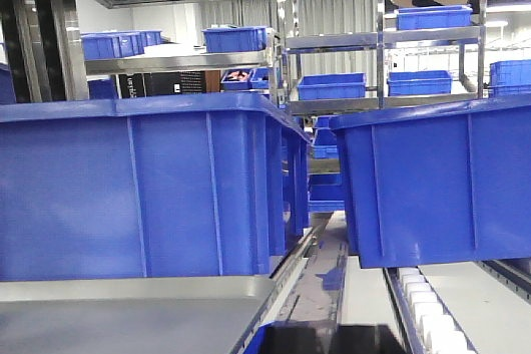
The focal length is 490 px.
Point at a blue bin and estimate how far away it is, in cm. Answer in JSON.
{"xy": [459, 181], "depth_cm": 52.4}
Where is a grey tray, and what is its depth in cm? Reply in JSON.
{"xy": [101, 351], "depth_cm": 31.5}
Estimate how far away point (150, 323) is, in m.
0.358
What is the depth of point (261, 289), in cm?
41.3
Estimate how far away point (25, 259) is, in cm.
45.1
